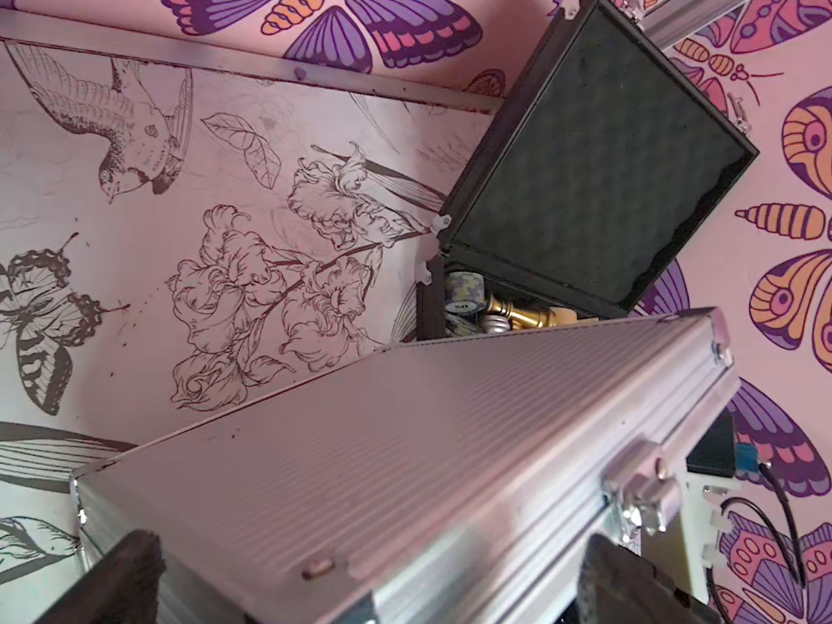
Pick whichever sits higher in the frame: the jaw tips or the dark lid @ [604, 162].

the dark lid @ [604, 162]

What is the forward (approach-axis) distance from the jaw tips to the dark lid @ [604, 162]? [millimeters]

383 mm

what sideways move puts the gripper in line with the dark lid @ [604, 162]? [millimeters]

209 mm to the right

